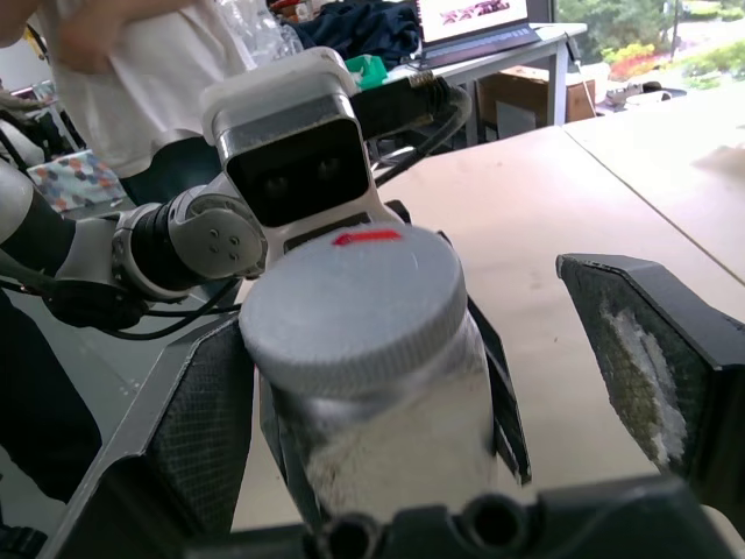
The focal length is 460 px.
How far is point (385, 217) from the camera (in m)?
0.155
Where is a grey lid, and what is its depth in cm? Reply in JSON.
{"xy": [353, 311], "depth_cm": 8.7}
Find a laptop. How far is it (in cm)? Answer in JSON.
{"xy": [461, 29], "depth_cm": 120.3}
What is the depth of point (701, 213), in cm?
39.0
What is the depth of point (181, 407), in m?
0.067
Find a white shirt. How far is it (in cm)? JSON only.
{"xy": [128, 111], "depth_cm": 85.6}
